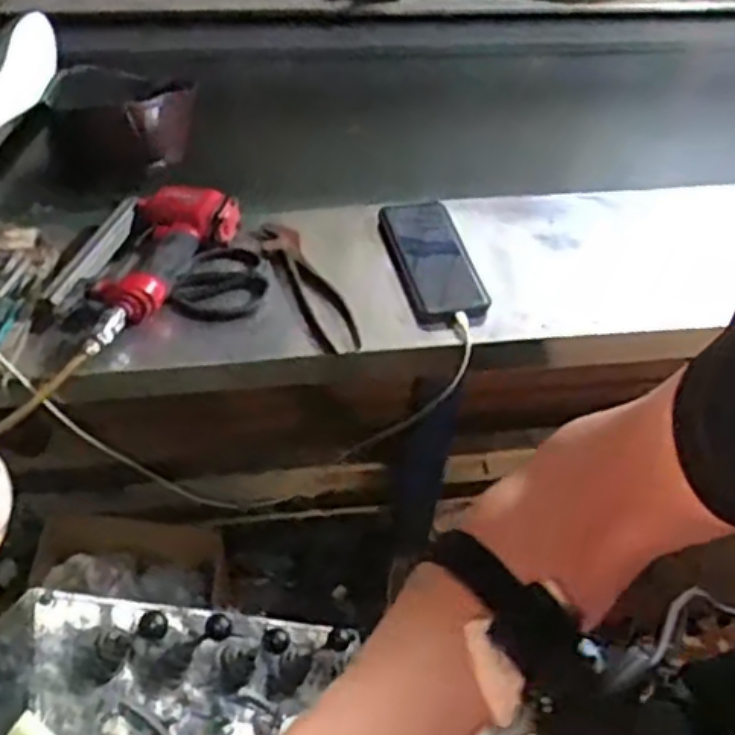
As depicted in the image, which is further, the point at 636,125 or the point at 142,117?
the point at 636,125

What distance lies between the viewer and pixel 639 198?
107.9 centimetres

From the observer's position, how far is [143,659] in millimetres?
734

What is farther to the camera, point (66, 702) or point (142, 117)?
point (142, 117)

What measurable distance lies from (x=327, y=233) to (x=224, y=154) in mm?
258

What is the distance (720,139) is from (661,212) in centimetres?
39.8

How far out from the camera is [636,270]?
1.054m

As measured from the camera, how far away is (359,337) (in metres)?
0.956

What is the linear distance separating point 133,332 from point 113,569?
401 mm

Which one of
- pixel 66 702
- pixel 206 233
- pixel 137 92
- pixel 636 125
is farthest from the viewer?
pixel 636 125

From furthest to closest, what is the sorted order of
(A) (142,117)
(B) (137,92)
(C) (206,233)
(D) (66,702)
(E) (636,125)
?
(E) (636,125), (B) (137,92), (A) (142,117), (C) (206,233), (D) (66,702)

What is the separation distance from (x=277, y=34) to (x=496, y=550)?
3.732 ft

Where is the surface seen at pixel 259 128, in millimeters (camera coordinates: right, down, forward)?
(-153, -339, 1235)

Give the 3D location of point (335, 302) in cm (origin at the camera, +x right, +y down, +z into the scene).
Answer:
(-3.6, -7.3, 97.9)

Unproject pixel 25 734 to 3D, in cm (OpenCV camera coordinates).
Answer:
(-19.2, 20.5, 49.6)

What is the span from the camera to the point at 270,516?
62.13 inches

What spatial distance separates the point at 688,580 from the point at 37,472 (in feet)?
4.437

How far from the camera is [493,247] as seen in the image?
3.483 ft

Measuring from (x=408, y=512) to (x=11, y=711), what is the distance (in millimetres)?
997

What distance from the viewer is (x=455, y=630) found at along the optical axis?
0.441m

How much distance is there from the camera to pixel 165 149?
1131mm

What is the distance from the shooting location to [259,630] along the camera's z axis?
0.857 meters

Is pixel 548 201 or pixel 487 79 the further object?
pixel 487 79
